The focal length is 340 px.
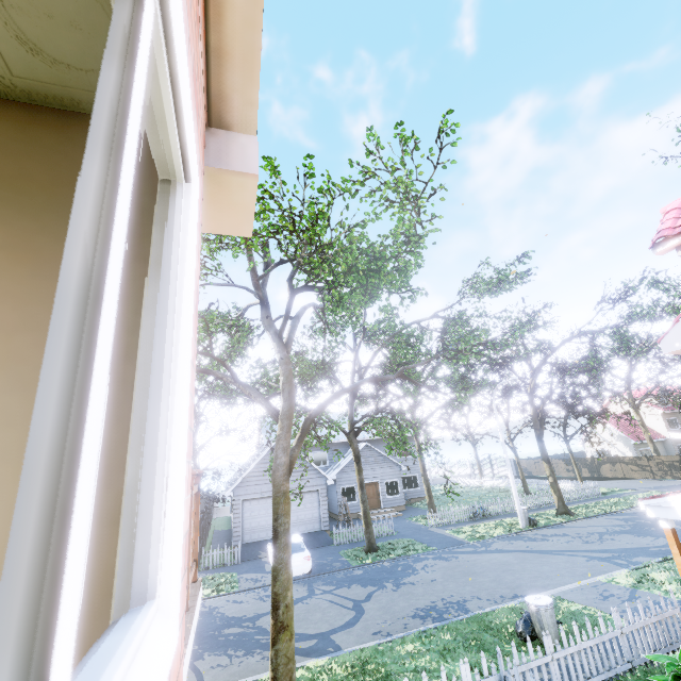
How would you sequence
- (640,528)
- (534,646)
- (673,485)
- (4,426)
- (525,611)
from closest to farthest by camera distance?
(4,426)
(534,646)
(525,611)
(640,528)
(673,485)

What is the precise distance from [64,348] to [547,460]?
93.6ft

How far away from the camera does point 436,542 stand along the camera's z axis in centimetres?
1922

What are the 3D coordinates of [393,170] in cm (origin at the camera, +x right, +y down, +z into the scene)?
(121, -390, 782)

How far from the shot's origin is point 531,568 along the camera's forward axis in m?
14.0

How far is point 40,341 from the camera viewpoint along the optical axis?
51.1 inches

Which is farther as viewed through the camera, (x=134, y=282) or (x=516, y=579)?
(x=516, y=579)

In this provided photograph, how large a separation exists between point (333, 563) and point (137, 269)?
772 inches

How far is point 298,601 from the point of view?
43.1 ft

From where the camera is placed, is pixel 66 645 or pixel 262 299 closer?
pixel 66 645

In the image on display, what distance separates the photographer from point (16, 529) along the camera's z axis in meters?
0.33

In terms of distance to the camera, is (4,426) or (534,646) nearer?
(4,426)

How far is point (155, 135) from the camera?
3.13 ft

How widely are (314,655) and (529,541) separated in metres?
13.6

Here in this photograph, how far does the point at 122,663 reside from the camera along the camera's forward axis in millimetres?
501

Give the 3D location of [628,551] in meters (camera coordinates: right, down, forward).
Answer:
(12.55, 9.21, 14.85)

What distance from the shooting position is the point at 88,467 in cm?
38

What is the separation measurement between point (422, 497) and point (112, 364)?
3626 cm

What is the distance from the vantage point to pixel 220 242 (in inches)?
453

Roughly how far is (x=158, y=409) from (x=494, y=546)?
21388mm

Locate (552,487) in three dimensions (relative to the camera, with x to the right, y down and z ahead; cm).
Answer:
(1434, 995, 2300)

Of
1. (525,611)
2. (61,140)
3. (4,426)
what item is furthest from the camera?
(525,611)

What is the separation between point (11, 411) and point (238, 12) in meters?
2.19
